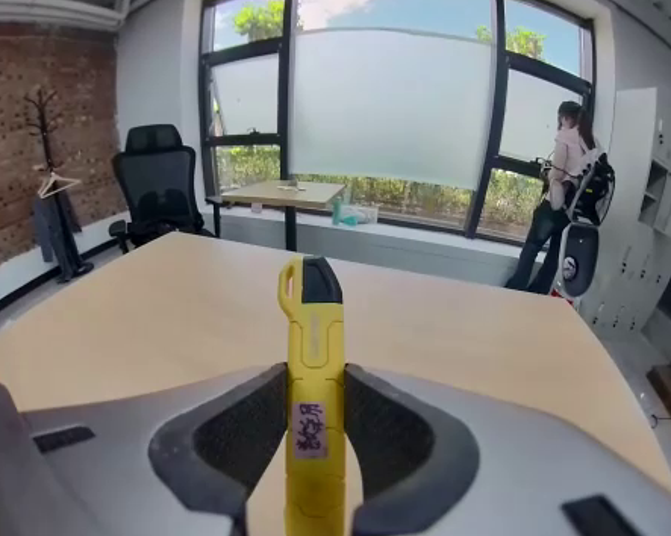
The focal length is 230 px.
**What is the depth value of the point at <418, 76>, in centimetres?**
149.5 centimetres.

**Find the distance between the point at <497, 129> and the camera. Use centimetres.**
151.0 centimetres.

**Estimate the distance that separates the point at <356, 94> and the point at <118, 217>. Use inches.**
116.3 inches.

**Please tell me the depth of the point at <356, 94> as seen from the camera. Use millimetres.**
1651 millimetres.

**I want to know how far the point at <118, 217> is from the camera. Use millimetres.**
2047 millimetres.

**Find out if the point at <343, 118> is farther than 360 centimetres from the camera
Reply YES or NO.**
NO.

